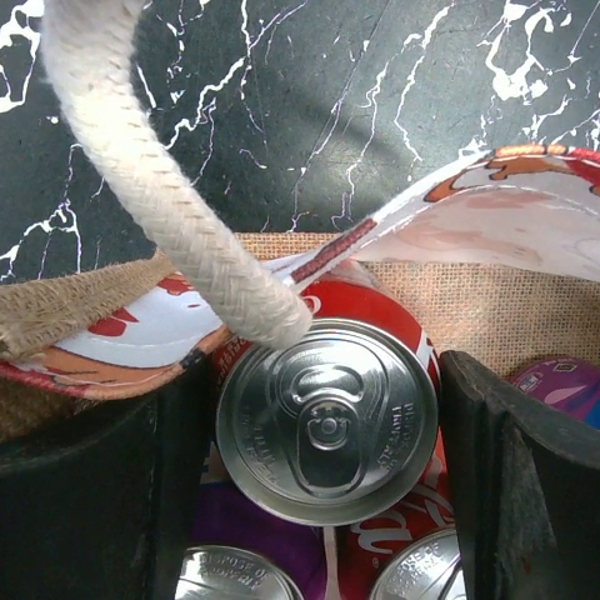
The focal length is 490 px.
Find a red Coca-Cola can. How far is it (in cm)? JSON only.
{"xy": [326, 424], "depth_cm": 11.5}
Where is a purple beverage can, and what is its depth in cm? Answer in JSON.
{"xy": [569, 384], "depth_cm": 20.2}
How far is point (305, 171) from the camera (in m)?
0.217
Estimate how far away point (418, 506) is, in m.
0.134
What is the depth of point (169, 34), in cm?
20.1
